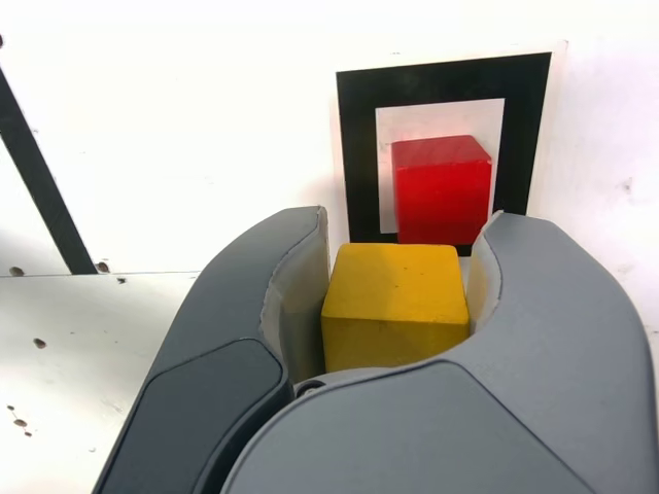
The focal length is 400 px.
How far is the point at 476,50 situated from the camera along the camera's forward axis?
0.595 feet

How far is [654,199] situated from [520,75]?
101 millimetres

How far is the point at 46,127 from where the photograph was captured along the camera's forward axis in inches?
8.59

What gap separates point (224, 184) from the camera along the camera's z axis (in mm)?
226

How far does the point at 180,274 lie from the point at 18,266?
115mm

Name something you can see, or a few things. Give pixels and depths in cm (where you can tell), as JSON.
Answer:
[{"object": "red block", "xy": [444, 192], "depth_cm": 17.3}, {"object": "yellow block", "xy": [392, 298]}, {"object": "black square", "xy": [357, 155], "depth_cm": 21.1}]

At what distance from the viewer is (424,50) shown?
0.183 meters

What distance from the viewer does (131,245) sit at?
0.253 m

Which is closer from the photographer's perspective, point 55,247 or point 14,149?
point 14,149

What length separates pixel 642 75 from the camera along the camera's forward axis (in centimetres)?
18.1

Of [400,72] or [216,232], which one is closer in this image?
[400,72]

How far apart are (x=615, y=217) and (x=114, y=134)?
0.901 ft

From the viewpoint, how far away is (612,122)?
7.54 inches

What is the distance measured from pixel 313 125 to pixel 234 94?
42mm

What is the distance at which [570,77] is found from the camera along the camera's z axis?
183 mm

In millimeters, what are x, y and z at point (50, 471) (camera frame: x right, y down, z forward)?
(-278, 226, 402)

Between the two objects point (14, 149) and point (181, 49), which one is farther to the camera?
point (14, 149)

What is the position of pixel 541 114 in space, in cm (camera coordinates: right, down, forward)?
(10.4, -6.4, 19.3)
